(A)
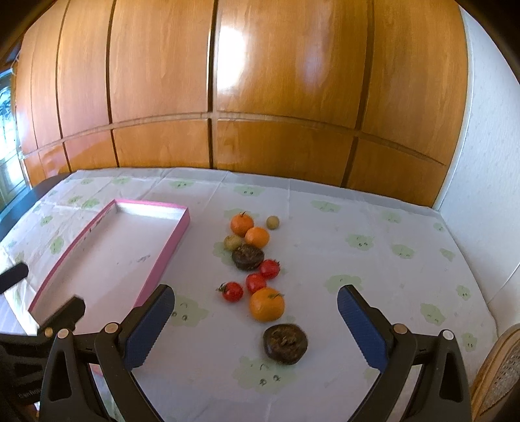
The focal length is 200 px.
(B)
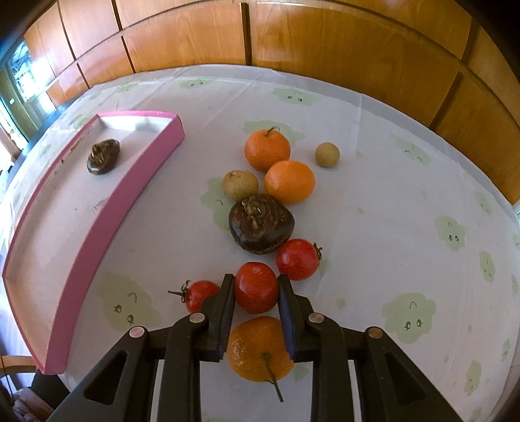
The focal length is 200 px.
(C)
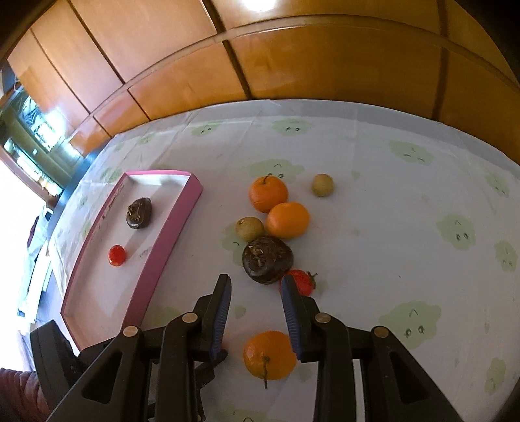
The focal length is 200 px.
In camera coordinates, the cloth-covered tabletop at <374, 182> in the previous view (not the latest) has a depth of 17.1 cm.
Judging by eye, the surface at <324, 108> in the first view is 39.3 cm from the camera.
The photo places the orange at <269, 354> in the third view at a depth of 11.8 cm.
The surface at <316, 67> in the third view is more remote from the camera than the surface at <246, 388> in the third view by 12.0 cm.
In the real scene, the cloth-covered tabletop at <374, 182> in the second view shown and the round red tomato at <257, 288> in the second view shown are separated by 15.7 cm, point to point.
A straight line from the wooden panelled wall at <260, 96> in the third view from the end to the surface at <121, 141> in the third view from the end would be 46.9 cm long.
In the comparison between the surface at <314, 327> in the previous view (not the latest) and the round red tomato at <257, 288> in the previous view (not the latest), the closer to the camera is the surface at <314, 327> in the previous view (not the latest).
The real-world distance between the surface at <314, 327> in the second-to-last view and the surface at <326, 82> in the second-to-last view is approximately 35.9 cm.
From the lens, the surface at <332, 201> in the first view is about 43.5 cm away.
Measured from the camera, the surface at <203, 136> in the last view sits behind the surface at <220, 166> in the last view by 5.6 cm.
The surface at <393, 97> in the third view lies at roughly 23.3 cm from the camera.
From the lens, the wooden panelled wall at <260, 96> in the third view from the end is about 40.1 cm away.
